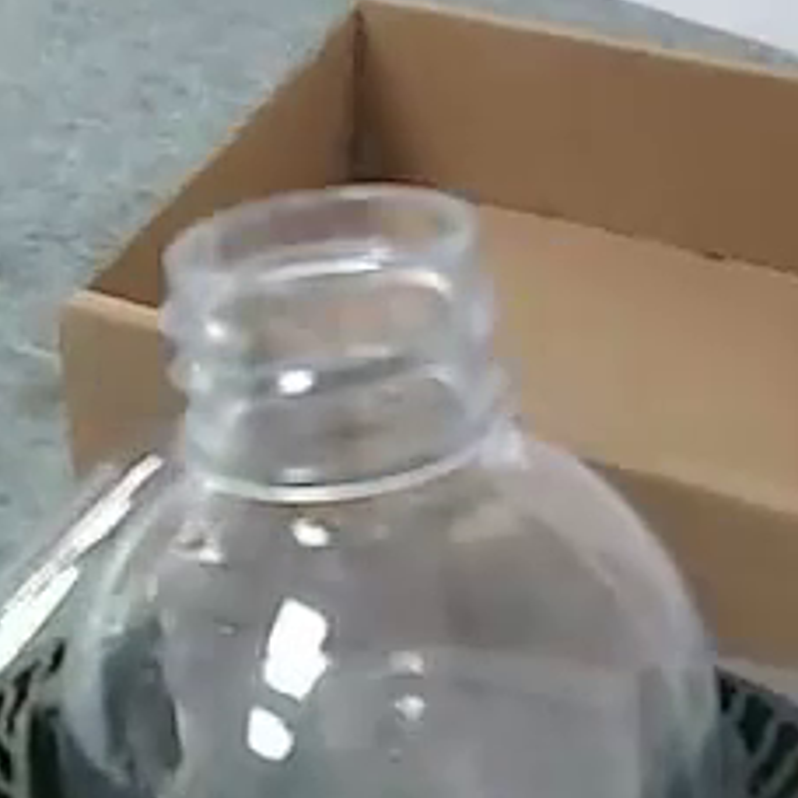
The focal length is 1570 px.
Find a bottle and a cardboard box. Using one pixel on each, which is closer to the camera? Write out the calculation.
Bottle: pixel (386, 722), depth ≈ 10.3 cm
Cardboard box: pixel (736, 250), depth ≈ 42.0 cm
Depths: 10.3 < 42.0
Closer to the camera: bottle
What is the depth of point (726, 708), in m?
0.117
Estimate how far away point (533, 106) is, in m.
0.418
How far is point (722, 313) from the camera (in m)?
0.403
